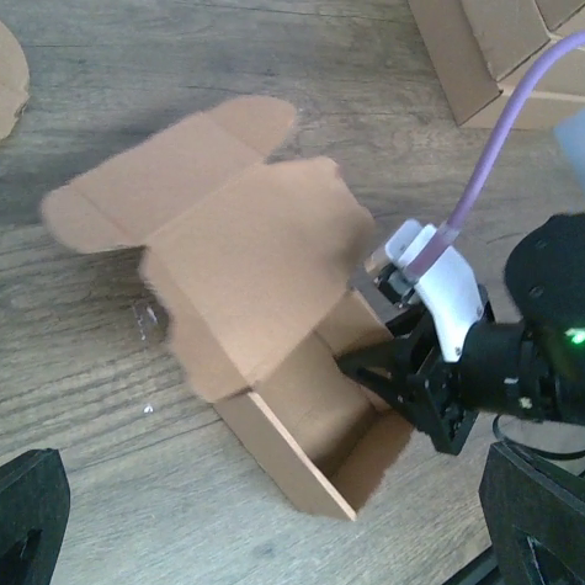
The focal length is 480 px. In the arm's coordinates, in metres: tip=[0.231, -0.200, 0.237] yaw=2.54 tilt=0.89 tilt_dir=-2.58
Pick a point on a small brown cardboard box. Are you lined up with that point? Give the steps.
Small brown cardboard box: pixel (255, 243)
Where the gripper would land if lowered straight down: (105, 480)
Error right in the picture ≈ 0.059 m
Error up in the picture ≈ 0.133 m
Picture right, in the arm's axes = (cos(yaw), sin(yaw)) = (cos(2.54), sin(2.54)) = (-0.824, 0.566)
Picture up, in the arm's axes = (-sin(yaw), cos(yaw)) = (-0.566, -0.824)
Move = error right × picture right + error up × picture up = 0.059 × (-0.824, 0.566) + 0.133 × (-0.566, -0.824) = (-0.124, -0.076) m
New position = tip + move = (0.231, -0.200) + (-0.124, -0.076) = (0.107, -0.276) m
Distance to move = √((-0.124)² + (-0.076)²) = 0.145 m
Lined up (within 0.02 m)? 0.145 ≥ 0.02, so no
